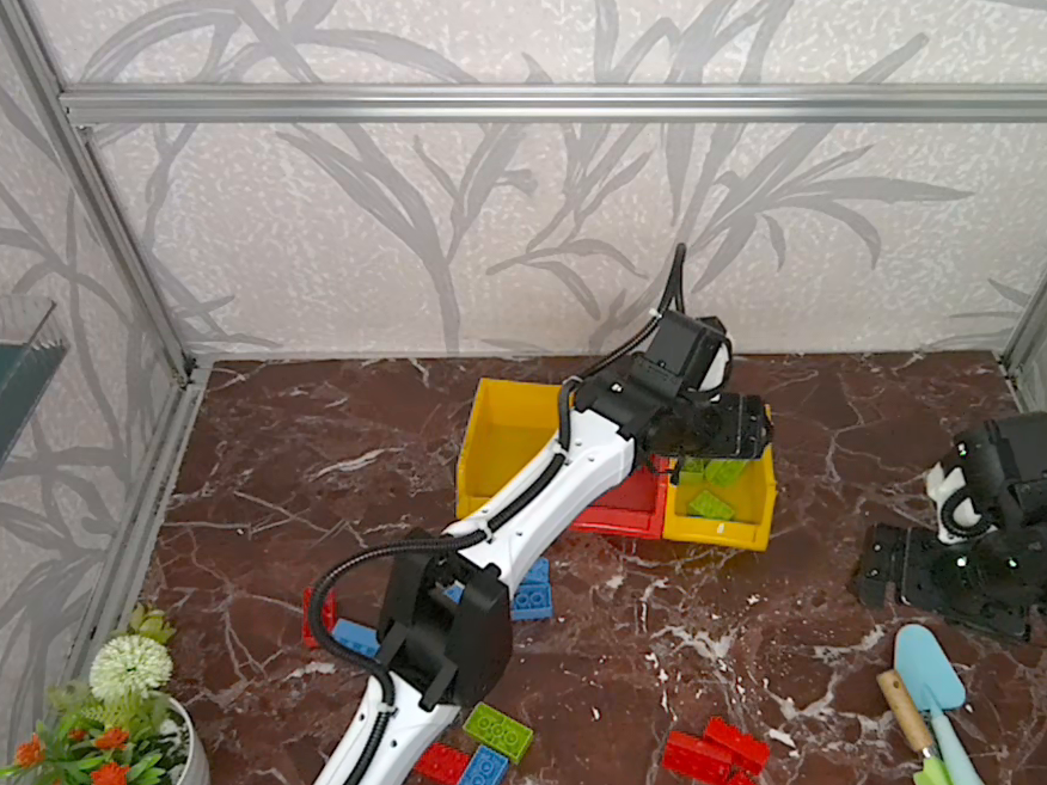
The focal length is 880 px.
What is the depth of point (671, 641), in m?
0.962
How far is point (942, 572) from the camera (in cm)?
67.4
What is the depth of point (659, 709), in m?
0.913
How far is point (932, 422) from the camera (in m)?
1.167
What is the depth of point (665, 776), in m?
0.868
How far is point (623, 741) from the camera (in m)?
0.893
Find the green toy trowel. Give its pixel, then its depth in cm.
(934, 778), 85.9 cm
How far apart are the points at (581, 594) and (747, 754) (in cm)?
25.1
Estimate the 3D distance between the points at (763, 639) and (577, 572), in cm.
21.9
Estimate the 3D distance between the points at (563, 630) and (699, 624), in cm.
15.2
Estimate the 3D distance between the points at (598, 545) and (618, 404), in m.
0.316
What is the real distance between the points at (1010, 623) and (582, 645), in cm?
43.6
